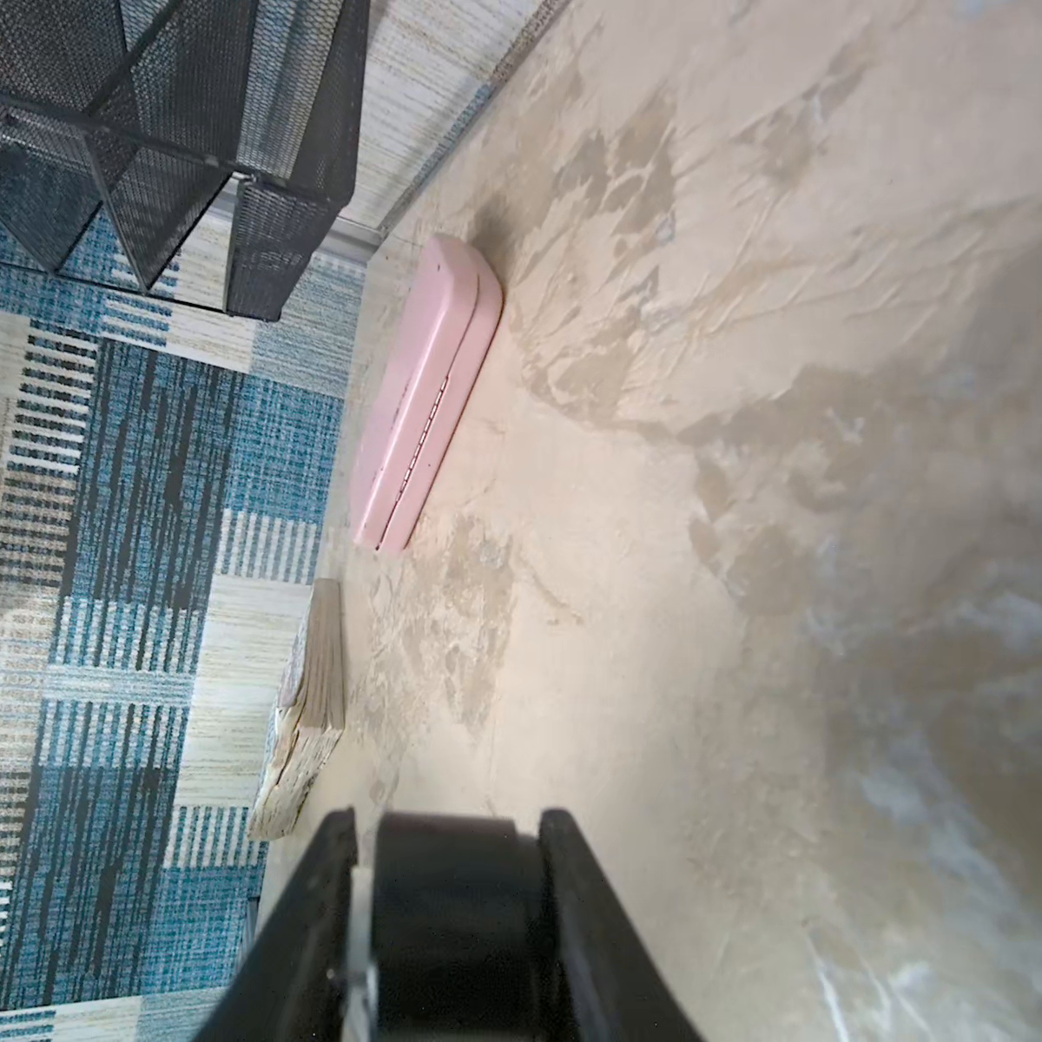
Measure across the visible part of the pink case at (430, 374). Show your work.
Actual span ≈ 16.2 cm
Opposite edges: (372, 548), (473, 249)
Span in pixels = √((473 − 372)² + (548 − 249)²) = 316 px
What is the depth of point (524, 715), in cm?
20.6
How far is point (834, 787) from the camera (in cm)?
10.7
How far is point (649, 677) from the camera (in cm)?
15.3
